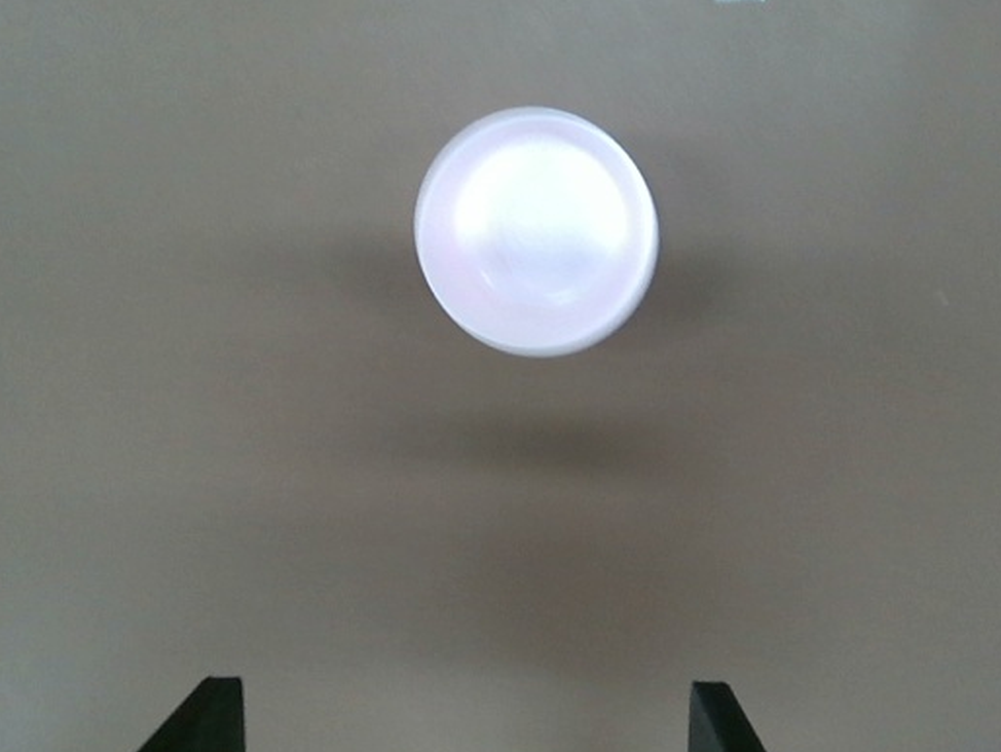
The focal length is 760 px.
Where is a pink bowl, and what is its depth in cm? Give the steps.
Position in the image: (536, 230)
Edges: (480, 119), (592, 344)
Span in the image = √((592 − 480)² + (344 − 119)²) = 251 px
Real span ≈ 12.9 cm
Depth = focal length × real span ÷ span in the image = 760 × 12.9 ÷ 251 = 39.1 cm
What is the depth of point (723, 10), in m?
0.372
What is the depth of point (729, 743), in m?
0.123
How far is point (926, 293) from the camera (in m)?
0.414
